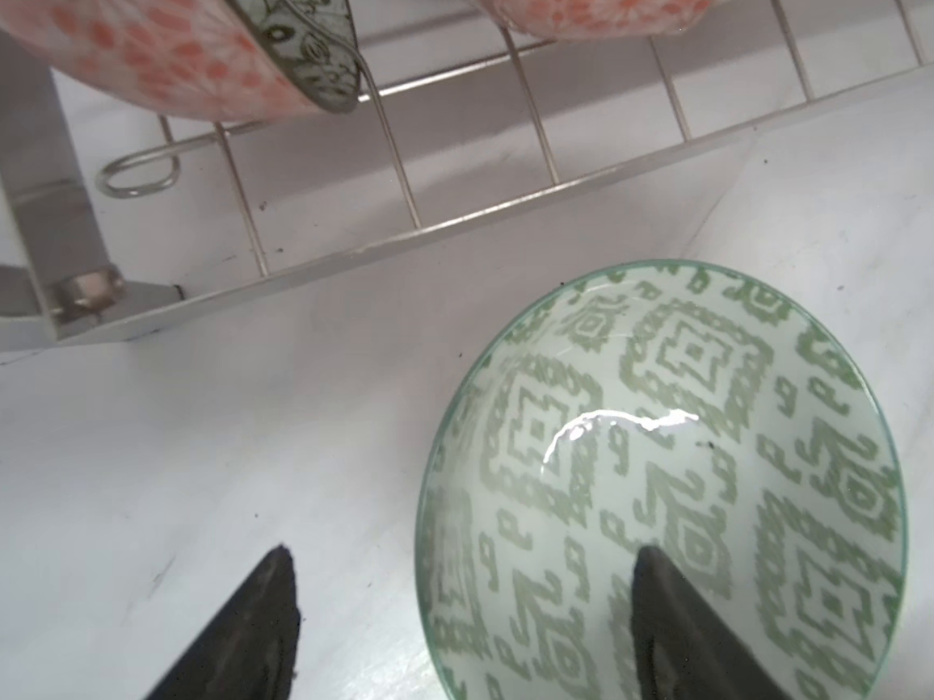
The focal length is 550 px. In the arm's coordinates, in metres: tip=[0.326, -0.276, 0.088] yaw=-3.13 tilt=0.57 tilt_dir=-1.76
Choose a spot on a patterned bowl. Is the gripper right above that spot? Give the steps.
Patterned bowl: at (665, 414)
Going straight down, the gripper lands at: (447, 528)
Gap right in the image ≈ 0.075 m
Gap up in the image ≈ 0.014 m
Image right, in the arm's axes = (cos(yaw), sin(yaw)) = (cos(-3.13), sin(-3.13)) = (-1.000, -0.012)
Image up, in the arm's axes = (-sin(yaw), cos(yaw)) = (0.012, -1.000)
Move = gap right × image right + gap up × image up = 0.075 × (-1.000, -0.012) + 0.014 × (0.012, -1.000) = (-0.075, -0.015) m
Goal = tip + move = (0.326, -0.276) + (-0.075, -0.015) = (0.251, -0.291) m
Length of the move = √((-0.075)² + (-0.015)²) = 0.076 m
Lined up (within 0.02 m)? 0.076 ≥ 0.02, so no
